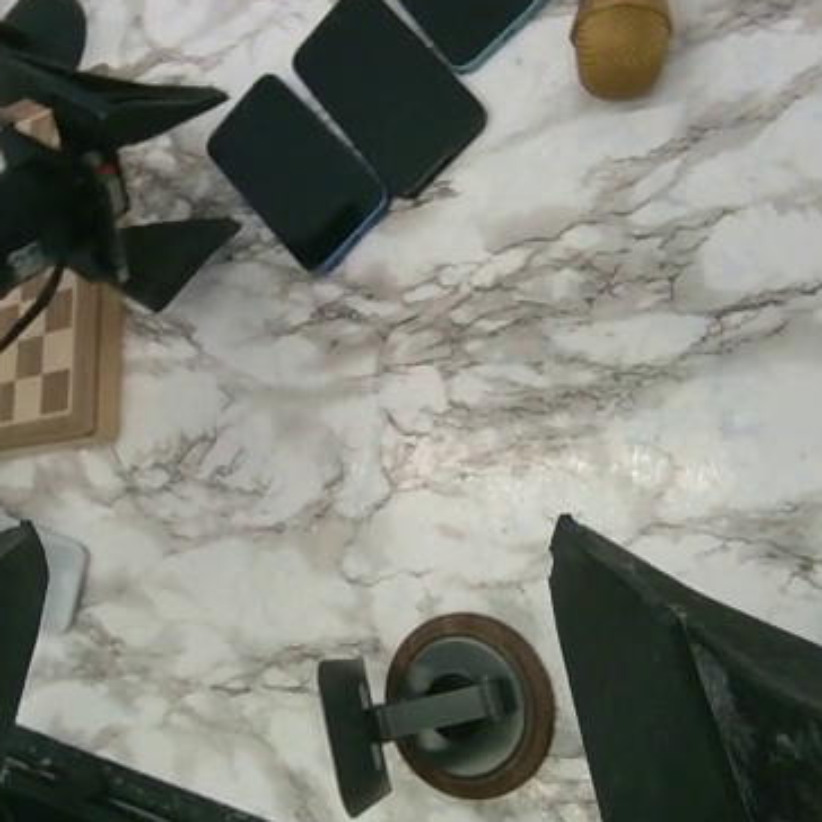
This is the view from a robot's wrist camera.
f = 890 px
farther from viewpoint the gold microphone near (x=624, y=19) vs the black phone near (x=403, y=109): The black phone.
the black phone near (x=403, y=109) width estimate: 7 centimetres.
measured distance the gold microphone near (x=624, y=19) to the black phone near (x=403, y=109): 15 centimetres.
